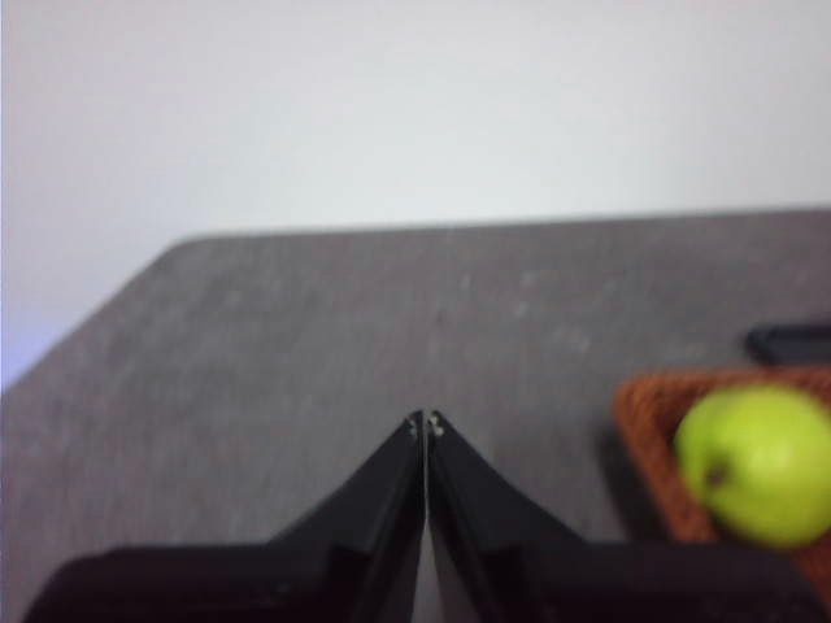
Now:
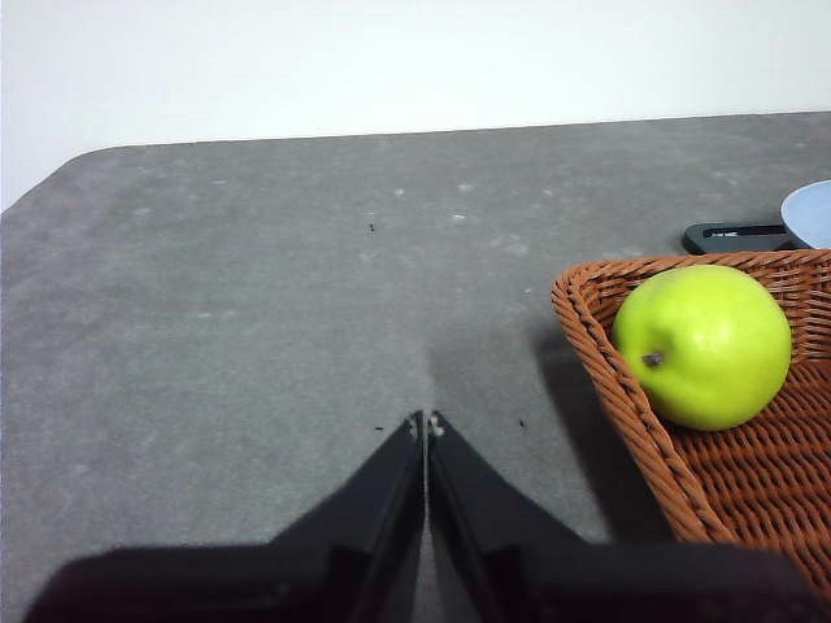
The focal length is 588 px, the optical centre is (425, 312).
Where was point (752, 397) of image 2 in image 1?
[811, 523]
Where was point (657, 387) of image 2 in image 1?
[716, 504]
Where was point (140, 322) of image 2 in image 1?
[230, 405]
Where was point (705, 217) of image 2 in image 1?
[771, 315]
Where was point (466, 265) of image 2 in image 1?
[529, 359]
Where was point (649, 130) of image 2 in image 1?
[712, 223]
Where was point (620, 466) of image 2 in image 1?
hidden
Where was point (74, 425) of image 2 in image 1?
[171, 502]
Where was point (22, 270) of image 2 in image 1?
[128, 351]
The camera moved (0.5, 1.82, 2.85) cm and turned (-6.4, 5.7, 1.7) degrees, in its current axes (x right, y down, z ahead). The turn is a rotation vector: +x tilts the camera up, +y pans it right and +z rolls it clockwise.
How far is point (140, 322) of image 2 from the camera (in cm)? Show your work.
Match in image 1: (230, 405)
Lens distortion: small
With the camera's turn undone = (230, 405) rotated by (6.4, -5.7, -1.7) degrees = (167, 348)
Shift in x = 167 - 140 = 27 px
Pixels from centre = 167 - 425 = -258 px
Depth = (focal length * move right - pixels from centre * move ahead) / shift = (588 * 0.5 - (-258) * 2.85) / 27 = (294 - (-735.3)) / 27 = 1029.3 / 27 = 38.1 cm
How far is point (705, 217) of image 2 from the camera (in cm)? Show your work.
Match in image 1: (771, 315)
Lens distortion: small
With the camera's turn undone = (771, 315) rotated by (6.4, -5.7, -1.7) degrees = (697, 242)
Shift in y = 242 - 217 = 25 px
Pixels from centre = 242 - 312 = -70 px
Depth = (focal length * move down - pixels from centre * move ahead) / shift = (588 * 1.82 - (-70) * 2.85) / 25 = (1070.16 - (-199.5)) / 25 = 1269.66 / 25 = 50.8 cm
